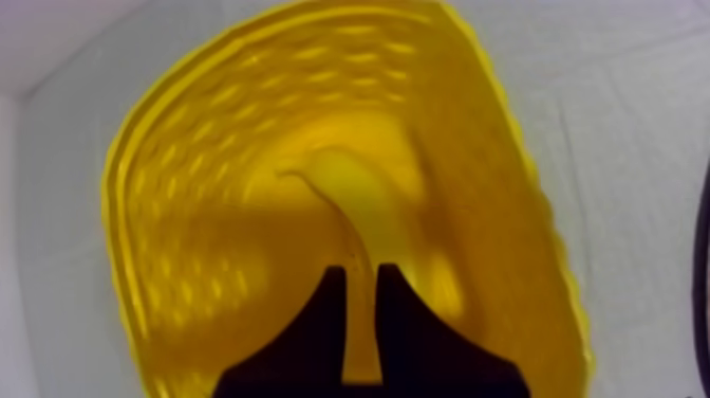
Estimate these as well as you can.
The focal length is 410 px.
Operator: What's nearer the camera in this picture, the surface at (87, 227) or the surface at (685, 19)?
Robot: surface at (685, 19)
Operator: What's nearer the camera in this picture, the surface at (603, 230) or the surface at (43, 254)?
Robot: surface at (603, 230)
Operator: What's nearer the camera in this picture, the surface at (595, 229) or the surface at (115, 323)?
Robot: surface at (595, 229)
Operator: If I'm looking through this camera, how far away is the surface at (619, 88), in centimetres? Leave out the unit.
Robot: 23.8
